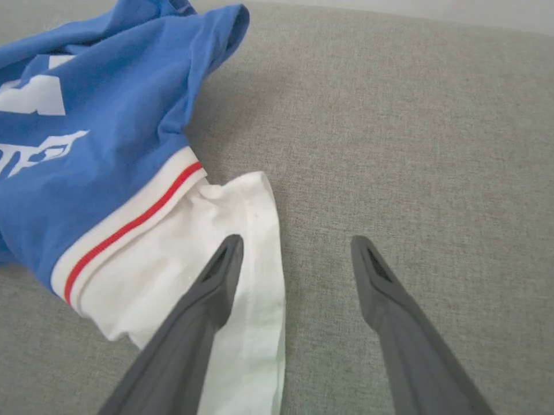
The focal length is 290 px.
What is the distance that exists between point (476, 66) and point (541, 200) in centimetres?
13.6

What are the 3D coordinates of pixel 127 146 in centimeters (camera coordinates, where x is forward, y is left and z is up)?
(15.2, 7.7, 3.2)

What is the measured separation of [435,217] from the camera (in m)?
0.166

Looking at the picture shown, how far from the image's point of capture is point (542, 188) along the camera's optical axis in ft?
0.566

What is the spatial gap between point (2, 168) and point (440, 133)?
0.287m

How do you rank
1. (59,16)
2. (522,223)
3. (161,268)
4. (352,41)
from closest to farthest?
(161,268)
(522,223)
(352,41)
(59,16)

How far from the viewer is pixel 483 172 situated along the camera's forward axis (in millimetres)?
179

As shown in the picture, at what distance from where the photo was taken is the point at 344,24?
27.2cm

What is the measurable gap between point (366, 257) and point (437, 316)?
8.4 cm

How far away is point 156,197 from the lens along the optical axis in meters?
0.151

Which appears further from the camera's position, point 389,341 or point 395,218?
point 395,218

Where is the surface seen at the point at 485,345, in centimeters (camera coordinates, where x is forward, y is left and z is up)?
(13.5, -10.6, -7.0)

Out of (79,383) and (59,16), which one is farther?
(59,16)

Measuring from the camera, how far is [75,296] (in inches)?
5.16

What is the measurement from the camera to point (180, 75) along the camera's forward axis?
166 mm

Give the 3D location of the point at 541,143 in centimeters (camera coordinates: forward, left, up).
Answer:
(19.0, -19.3, 4.7)

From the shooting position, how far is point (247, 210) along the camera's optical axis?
15.2 cm

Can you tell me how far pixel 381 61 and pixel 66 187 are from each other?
24.1 cm

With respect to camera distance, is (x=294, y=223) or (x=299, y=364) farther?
(x=294, y=223)

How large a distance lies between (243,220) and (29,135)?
15.3 centimetres

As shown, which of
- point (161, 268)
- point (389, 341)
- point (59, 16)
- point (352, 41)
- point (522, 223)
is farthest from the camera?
point (59, 16)

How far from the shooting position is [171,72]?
166 millimetres
